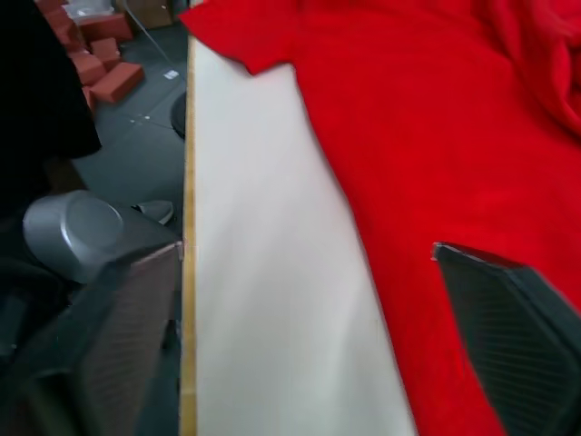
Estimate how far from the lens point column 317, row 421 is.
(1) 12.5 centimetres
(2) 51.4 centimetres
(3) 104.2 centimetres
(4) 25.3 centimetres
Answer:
1
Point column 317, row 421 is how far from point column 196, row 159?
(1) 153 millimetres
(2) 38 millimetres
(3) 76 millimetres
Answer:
1
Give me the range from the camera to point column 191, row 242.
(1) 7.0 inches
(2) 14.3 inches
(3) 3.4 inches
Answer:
1
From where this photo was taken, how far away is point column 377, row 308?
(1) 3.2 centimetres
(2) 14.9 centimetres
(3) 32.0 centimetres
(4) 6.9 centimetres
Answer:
2
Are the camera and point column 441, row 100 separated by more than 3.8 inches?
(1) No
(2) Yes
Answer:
2
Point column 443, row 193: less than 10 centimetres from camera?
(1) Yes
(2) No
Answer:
2
